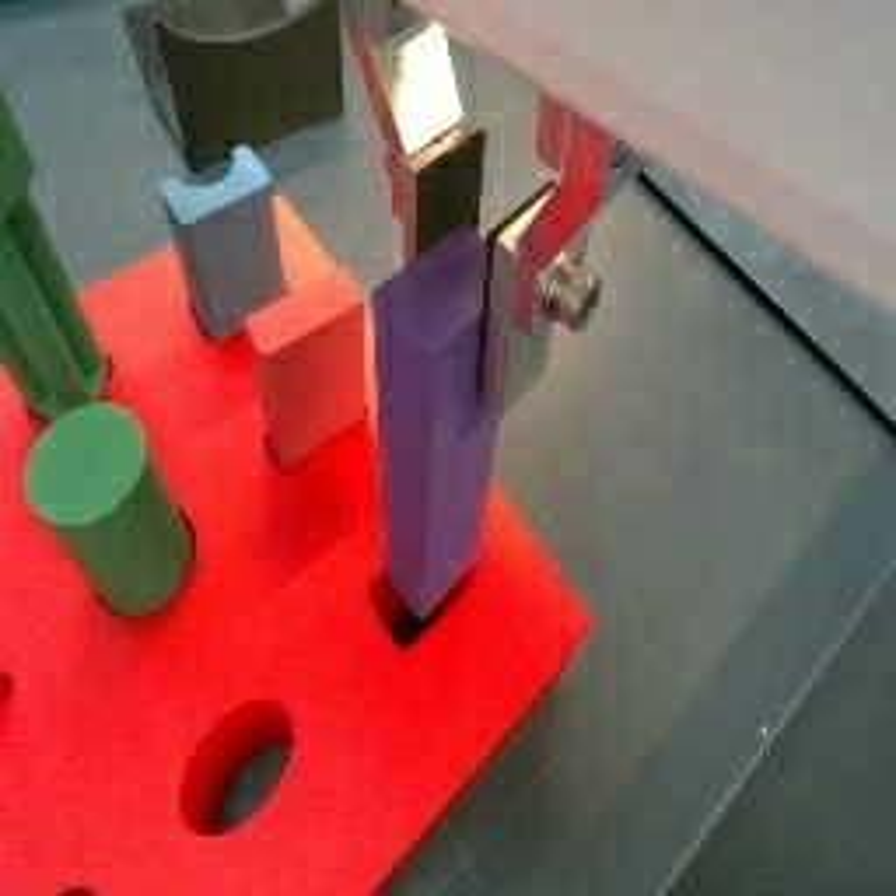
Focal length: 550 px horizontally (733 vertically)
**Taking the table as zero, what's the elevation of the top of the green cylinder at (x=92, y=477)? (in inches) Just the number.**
3.9

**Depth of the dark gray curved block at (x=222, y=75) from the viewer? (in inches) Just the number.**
13.7

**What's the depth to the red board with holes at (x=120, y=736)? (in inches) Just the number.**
6.8

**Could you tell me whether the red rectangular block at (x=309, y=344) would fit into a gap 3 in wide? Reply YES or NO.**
YES.

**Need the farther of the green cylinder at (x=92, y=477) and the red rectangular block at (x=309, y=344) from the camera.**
red rectangular block

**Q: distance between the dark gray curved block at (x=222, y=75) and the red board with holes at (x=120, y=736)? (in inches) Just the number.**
12.0

